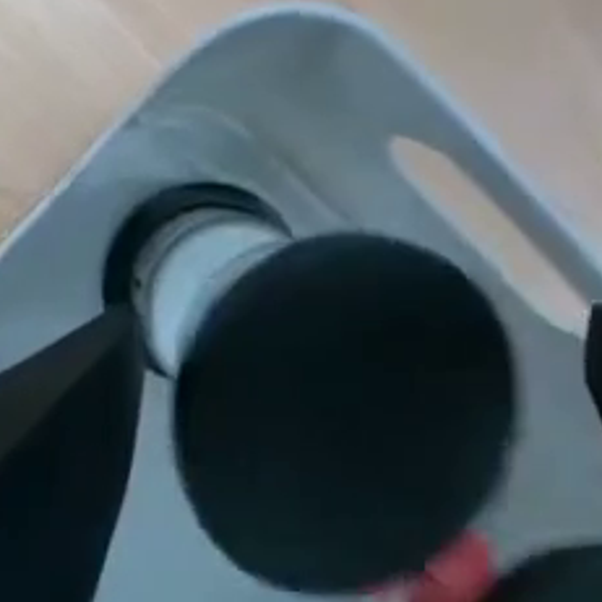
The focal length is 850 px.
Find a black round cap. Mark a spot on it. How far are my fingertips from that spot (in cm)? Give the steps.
Where the fingertips would meet: pixel (381, 349), depth ~ 10.9 cm
Black round cap: pixel (342, 402), depth ~ 10.6 cm
Forward = object depth - fingertip depth = 10.6 - 10.9 = -0.3 cm
Right of the fingertips ~ -0.5 cm
Down from the fingertips ~ 0.6 cm
Total distance = sqrt(forward**2 + right**2 + down**2) = sqrt((-0.3)**2 + (-0.5)**2 + 0.6**2) = 0.8 cm
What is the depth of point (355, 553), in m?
0.107
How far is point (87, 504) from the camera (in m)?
0.086
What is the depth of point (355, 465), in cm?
10.7
